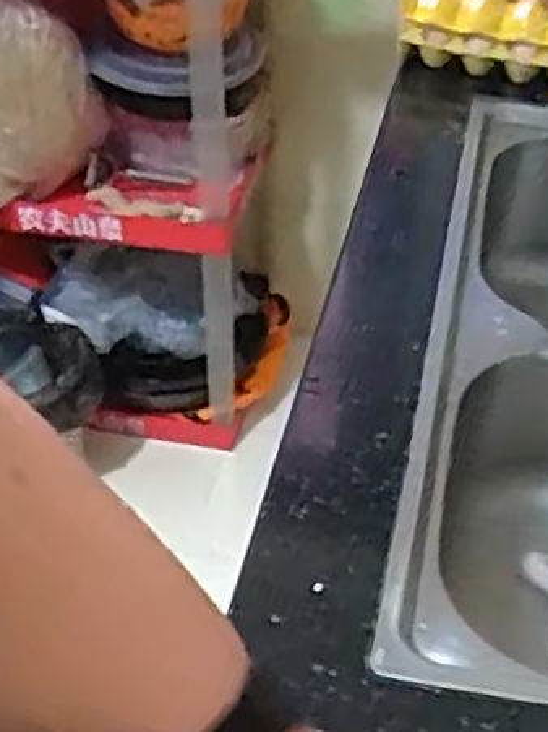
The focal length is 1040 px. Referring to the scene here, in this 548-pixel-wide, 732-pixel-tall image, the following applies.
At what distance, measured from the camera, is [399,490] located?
69.2 centimetres

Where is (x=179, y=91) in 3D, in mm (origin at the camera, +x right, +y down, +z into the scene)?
(-135, -398, 1569)

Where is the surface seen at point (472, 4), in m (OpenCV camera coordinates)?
(0.226, -0.405, 1.187)

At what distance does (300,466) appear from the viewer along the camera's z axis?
0.728 metres

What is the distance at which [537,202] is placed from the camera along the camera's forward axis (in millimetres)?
1192

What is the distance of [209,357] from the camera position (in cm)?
187.8

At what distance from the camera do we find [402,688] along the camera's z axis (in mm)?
574

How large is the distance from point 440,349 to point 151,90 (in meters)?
0.930

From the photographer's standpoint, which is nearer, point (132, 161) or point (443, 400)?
point (443, 400)

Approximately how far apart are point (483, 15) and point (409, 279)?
17.99 inches

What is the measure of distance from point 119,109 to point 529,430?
3.347ft

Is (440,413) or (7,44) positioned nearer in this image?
(440,413)

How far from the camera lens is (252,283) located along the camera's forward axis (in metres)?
2.122

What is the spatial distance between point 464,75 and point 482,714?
847 millimetres

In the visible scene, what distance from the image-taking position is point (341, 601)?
61.9 centimetres

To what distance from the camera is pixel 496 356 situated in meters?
0.842

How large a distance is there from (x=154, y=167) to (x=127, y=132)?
69 millimetres

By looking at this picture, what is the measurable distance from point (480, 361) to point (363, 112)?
3.523 ft

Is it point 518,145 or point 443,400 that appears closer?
point 443,400

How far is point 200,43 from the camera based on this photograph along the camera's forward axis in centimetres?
152.6

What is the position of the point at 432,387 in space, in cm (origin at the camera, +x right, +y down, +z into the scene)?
(12.2, 1.7, 78.8)

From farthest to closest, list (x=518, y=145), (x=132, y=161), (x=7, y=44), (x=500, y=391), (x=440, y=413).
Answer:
1. (x=132, y=161)
2. (x=7, y=44)
3. (x=518, y=145)
4. (x=500, y=391)
5. (x=440, y=413)

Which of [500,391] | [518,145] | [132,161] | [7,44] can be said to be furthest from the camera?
[132,161]
